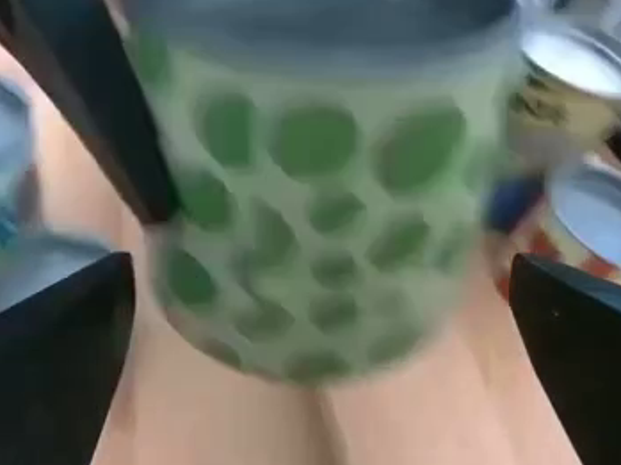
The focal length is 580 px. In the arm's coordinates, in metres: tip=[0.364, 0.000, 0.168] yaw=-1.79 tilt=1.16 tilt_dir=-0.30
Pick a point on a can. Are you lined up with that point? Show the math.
Can: at (324, 207)
Going straight down, the gripper lands: below the picture
Error right in the picture: about -0.011 m
Error up in the picture: about -0.015 m (measured in the arm's xy plane; from this camera angle, the point appears above the landing spot)
Picture right, in the arm's axes = (cos(yaw), sin(yaw)) = (cos(-1.79), sin(-1.79)) = (-0.217, -0.976)
Picture up, in the arm's axes = (-sin(yaw), cos(yaw)) = (0.976, -0.217)
Move = error right * picture right + error up * picture up = -0.011 * (-0.217, -0.976) + (-0.015) * (0.976, -0.217) = (-0.012, 0.014) m
Goal = tip + move = (0.364, 0.000) + (-0.012, 0.014) = (0.352, 0.014) m
Length of the move = sqrt((-0.012)^2 + 0.014^2) = 0.018 m
Lined up (within 0.02 m)? 0.018 < 0.02, so yes
